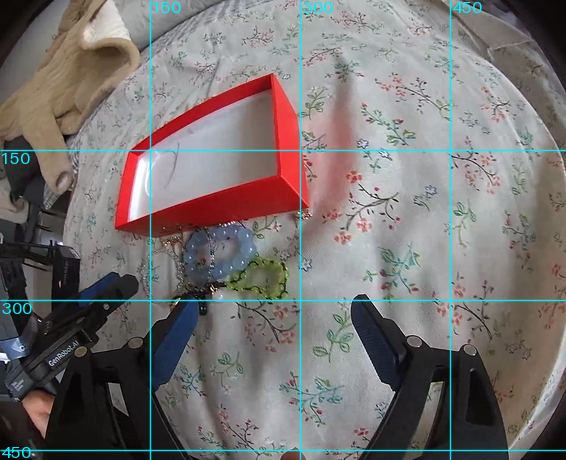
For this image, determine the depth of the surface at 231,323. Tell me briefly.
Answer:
Close to 165 millimeters.
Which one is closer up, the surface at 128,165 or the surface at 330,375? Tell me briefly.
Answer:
the surface at 330,375
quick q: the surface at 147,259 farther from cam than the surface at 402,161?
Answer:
Yes.
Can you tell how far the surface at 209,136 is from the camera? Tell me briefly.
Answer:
It's 165 millimeters away.
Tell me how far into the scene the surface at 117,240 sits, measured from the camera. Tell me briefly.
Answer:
The depth is 249 millimeters.
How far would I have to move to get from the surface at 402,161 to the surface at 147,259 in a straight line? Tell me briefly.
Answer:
Around 276 millimeters, point to point.
